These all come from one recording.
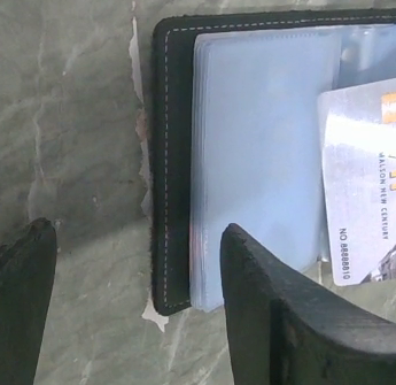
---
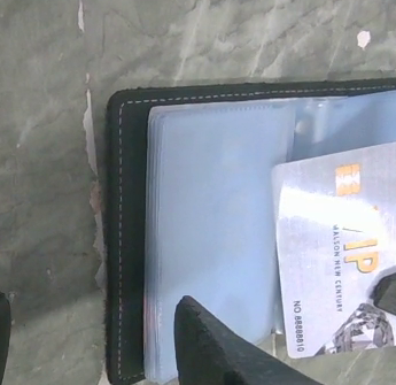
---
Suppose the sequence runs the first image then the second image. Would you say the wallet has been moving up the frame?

no

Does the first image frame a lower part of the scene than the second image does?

yes

